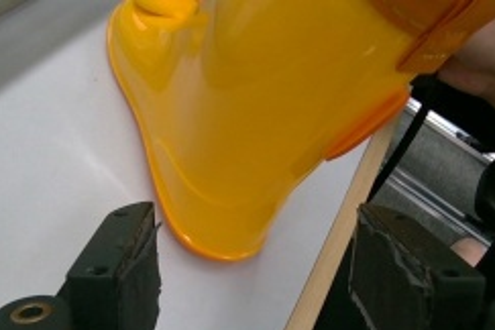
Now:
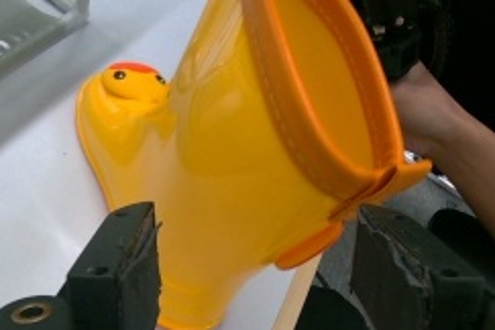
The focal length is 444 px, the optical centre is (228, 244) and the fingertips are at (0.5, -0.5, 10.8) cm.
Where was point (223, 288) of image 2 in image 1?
[265, 202]
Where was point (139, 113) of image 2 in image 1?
[171, 31]
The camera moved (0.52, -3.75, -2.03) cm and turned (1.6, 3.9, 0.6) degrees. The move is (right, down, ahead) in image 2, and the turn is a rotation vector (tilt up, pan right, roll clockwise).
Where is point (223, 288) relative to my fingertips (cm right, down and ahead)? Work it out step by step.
Same point in image 1: (265, 202)
Lens distortion: small
Without the rotation = (265, 202) rotated by (-1.6, -3.9, -0.6) degrees = (234, 214)
Shift in y = 214 - 288 = -74 px
Pixels from centre = 214 - 244 = -30 px
Depth = (focal length * move down - pixels from centre * move ahead) / shift = (444 * (-3.75) - (-30) * (-2.03)) / (-74) = (-1665 - 60.9) / (-74) = -1725.9 / (-74) = 23.3 cm
Right of the camera = (x - centre x) * depth / focal length = (223 - 228) * 23.3 / 444 = -0.3 cm
Down from the camera = (y - centre y) * depth / focal length = (288 - 244) * 23.3 / 444 = 2.3 cm
Offset = (right, down, depth) - fingertips = (-0.3, 2.3, 23.3) - (0.5, -0.5, 10.8) = (-0.8, 2.8, 12.5) cm
Between the fingers? no
